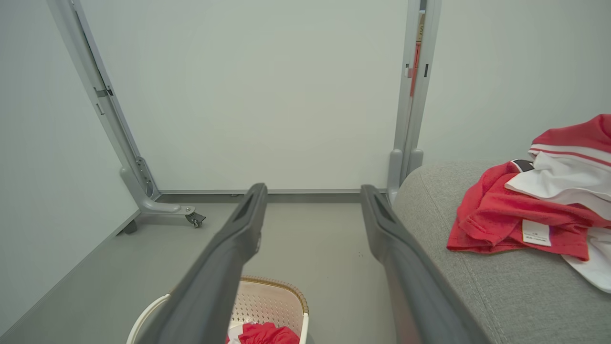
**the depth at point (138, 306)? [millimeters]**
615 mm or so.

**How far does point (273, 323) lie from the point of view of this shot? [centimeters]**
Its depth is about 50.6 cm.

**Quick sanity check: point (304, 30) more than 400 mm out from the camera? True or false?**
True

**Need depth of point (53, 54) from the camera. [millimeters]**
Approximately 568 mm.

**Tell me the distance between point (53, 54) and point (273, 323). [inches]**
Just about 34.1 in.

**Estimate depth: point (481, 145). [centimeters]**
74.1 cm, roughly.

